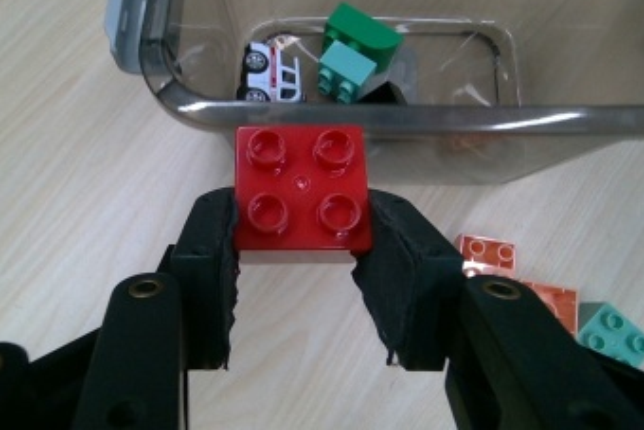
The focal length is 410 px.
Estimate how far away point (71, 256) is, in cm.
27.7
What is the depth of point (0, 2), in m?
0.34
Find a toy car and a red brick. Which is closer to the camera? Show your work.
Toy car: at (271, 69), depth ≈ 25.4 cm
Red brick: at (300, 190), depth ≈ 10.1 cm
Depths: 10.1 < 25.4
Answer: red brick
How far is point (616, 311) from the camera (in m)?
0.23
